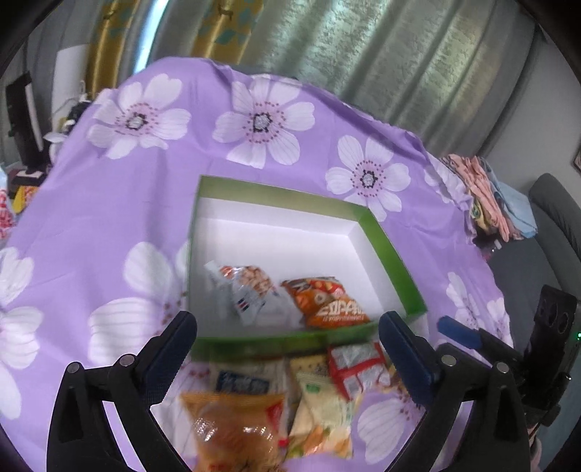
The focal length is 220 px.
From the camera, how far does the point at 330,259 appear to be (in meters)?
0.341

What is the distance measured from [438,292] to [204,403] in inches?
18.12

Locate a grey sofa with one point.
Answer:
(556, 211)

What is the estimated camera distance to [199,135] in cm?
43.0

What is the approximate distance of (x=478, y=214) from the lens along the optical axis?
1.839ft

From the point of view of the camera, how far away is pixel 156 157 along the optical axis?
329 millimetres

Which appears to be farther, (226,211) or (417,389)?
(226,211)

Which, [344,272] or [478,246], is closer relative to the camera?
[344,272]

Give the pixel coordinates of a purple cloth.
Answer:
(189, 203)

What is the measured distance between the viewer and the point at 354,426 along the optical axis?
176 mm

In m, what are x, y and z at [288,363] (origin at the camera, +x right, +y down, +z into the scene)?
(0.000, 0.115, 0.201)

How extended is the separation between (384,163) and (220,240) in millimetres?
467

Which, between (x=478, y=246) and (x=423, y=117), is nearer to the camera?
(x=478, y=246)

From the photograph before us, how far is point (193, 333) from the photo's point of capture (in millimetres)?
98

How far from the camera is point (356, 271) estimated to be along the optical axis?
34.6cm

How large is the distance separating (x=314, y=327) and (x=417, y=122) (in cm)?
114.6

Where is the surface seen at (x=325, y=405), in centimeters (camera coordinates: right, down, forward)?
(3.3, 13.9, 16.1)

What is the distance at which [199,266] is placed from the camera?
0.247 m

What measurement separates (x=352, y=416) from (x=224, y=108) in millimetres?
555
